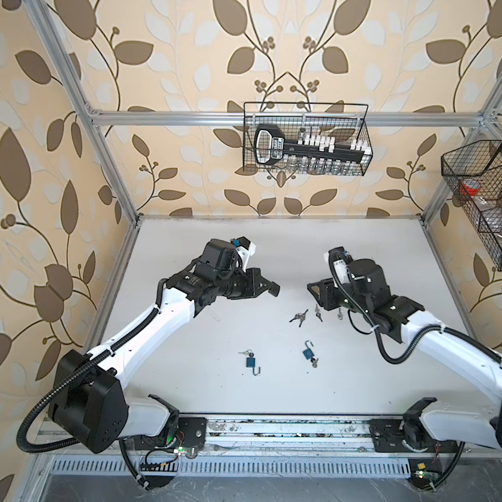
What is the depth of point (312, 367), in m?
0.861
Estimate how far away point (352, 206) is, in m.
1.233
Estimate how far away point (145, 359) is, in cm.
48.5
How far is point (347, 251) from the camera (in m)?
0.719
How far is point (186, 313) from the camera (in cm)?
54.8
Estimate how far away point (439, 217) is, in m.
1.198
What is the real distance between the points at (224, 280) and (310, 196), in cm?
65.5
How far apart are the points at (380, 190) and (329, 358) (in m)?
0.656
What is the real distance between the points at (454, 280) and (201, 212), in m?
0.972
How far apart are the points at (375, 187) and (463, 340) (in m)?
0.752
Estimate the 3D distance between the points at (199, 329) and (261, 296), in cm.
56.5
